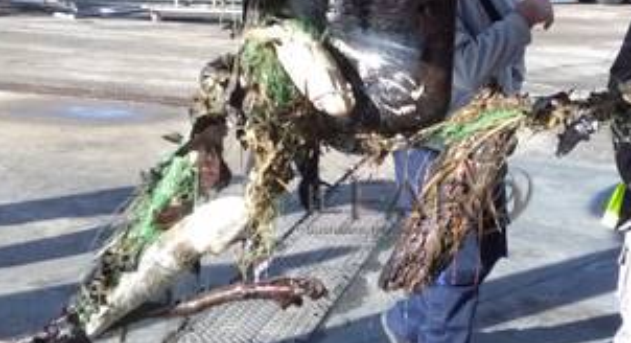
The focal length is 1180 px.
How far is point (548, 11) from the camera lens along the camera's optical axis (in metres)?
3.26

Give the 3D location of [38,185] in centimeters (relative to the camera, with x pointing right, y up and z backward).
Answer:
(-148, -8, -651)

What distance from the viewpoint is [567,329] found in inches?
181

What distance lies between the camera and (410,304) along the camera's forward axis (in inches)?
153

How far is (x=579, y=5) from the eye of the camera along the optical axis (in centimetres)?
1936

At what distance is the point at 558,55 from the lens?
12635mm

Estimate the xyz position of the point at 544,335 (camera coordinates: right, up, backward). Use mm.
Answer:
(898, -644, -4556)

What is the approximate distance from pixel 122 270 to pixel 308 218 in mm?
4160

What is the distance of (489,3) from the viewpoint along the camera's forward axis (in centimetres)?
336

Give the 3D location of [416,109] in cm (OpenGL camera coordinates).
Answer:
(14, 8, -159)

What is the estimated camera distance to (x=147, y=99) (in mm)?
9183

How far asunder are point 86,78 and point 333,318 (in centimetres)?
609

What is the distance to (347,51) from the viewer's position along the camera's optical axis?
5.16 ft

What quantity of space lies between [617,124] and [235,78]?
1.89ft

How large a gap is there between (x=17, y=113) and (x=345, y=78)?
7.18 m

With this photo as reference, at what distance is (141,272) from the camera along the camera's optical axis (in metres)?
1.79

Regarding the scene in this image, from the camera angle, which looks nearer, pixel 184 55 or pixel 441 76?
pixel 441 76

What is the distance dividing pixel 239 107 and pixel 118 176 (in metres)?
5.18

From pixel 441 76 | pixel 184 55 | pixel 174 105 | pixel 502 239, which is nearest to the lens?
pixel 441 76

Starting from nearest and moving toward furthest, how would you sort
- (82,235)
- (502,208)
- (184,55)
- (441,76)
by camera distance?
(441,76) → (502,208) → (82,235) → (184,55)

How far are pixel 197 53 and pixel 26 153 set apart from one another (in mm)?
5232

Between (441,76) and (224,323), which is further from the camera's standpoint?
(224,323)
